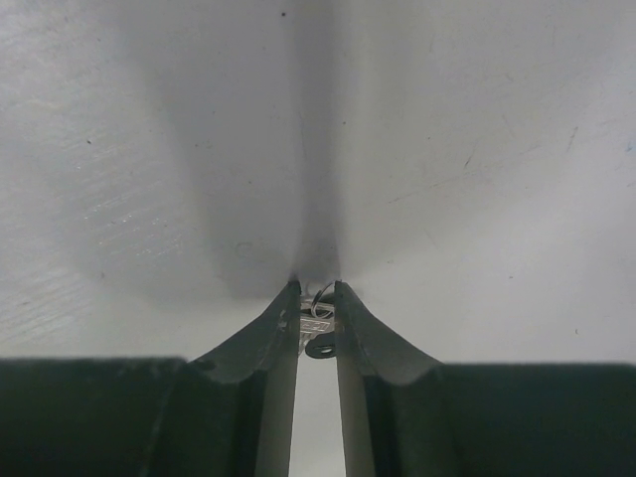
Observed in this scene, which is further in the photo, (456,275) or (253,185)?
(456,275)

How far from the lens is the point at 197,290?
132mm

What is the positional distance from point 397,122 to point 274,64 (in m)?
0.039

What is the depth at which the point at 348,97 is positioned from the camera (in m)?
0.099

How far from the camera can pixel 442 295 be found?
0.191 metres

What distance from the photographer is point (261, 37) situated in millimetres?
82

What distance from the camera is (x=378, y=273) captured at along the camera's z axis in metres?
0.159

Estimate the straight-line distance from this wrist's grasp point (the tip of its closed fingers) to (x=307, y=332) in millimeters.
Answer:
26

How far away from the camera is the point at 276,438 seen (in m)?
0.065

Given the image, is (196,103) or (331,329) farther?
(331,329)

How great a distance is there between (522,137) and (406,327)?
4.36 inches

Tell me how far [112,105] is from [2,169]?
29 mm

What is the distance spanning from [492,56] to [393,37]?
0.032m

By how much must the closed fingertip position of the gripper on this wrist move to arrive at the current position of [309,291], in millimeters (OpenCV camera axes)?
(-2, 1, 3)

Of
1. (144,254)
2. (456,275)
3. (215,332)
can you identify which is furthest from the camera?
(456,275)

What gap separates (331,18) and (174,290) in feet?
0.306

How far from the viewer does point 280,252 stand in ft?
0.432

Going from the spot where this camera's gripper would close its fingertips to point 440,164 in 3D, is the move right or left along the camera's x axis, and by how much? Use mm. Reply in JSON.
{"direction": "right", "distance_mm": 41}

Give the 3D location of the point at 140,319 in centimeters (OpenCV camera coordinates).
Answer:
(-6.2, 2.6, 13.3)

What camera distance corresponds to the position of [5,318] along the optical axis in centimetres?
11.4

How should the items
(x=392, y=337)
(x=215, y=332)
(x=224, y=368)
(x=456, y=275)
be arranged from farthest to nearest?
(x=456, y=275), (x=215, y=332), (x=392, y=337), (x=224, y=368)

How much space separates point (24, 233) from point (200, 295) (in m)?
0.054

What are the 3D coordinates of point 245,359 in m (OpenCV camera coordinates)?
(-0.014, 0.023, 0.077)

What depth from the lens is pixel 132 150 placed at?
9.0 cm

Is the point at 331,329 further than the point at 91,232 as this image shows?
Yes

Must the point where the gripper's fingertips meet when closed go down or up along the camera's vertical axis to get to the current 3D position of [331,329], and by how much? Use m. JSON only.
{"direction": "down", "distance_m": 0.020}

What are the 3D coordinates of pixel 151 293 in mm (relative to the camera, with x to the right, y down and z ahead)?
(-55, 16, 126)
